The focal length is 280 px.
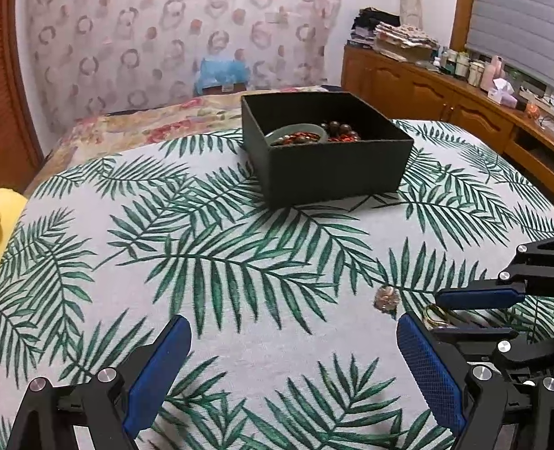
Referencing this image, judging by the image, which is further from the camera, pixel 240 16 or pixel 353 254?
pixel 240 16

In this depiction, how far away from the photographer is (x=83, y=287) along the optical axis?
16.3 cm

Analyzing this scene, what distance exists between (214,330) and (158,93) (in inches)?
80.89

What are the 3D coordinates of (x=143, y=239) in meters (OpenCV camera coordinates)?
(-0.103, 0.010, 0.198)

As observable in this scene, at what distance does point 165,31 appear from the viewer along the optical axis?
4.760ft

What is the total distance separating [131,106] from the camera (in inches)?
67.28

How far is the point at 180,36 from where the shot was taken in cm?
151.9

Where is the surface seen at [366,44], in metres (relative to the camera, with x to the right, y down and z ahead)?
(0.649, -1.384, 1.708)

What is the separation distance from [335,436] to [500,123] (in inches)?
54.97

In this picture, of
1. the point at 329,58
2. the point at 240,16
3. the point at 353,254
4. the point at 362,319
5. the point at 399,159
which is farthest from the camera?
the point at 329,58

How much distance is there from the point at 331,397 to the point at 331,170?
15.8 centimetres

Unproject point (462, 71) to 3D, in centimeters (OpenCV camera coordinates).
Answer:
(114.0, -100.0, 126.4)

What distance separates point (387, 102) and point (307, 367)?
1.903m

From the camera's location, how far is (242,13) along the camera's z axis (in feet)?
5.051

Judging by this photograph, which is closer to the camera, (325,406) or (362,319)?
(325,406)

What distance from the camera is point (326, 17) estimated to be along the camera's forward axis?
1.660 m

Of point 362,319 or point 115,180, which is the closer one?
point 362,319

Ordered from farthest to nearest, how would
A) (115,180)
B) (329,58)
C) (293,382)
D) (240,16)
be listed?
(329,58) > (240,16) > (115,180) > (293,382)

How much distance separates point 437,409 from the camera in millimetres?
64

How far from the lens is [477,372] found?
0.060m

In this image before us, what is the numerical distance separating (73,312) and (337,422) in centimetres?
17.8

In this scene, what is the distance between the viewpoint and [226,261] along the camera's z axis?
0.184 m

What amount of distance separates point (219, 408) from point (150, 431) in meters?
0.041
